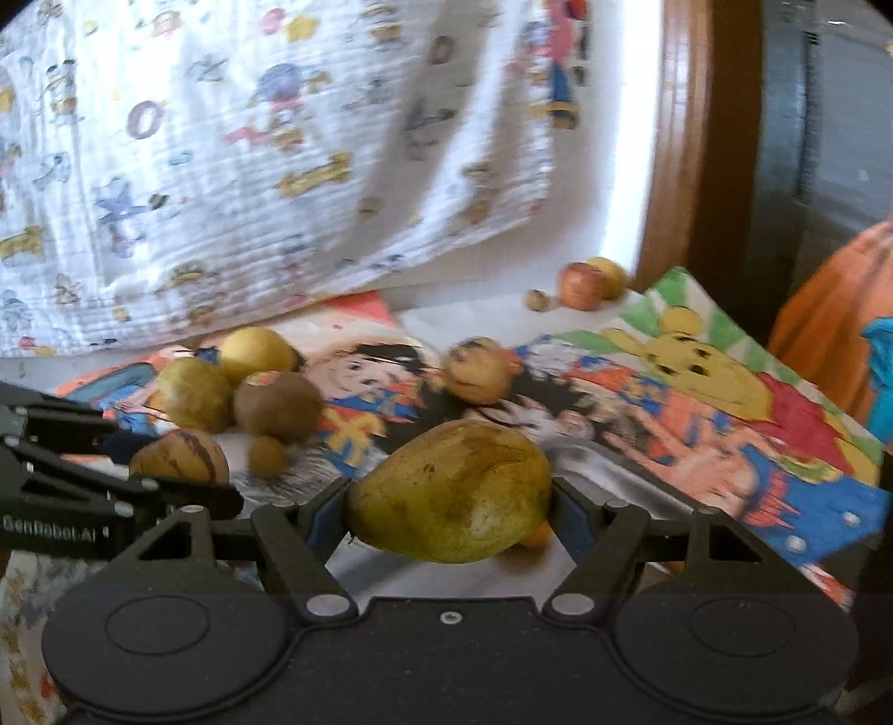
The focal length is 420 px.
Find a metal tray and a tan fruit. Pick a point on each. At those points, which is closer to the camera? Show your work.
Metal tray: pixel (606, 477), depth: about 25.7 cm
Tan fruit: pixel (466, 489), depth: about 11.5 cm
Comparison: 11.5 < 25.7
Answer: tan fruit
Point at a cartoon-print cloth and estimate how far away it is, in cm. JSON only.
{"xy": [202, 164], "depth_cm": 27.0}
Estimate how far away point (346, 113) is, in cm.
30.5
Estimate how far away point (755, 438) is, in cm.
25.3
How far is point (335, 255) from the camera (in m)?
0.383
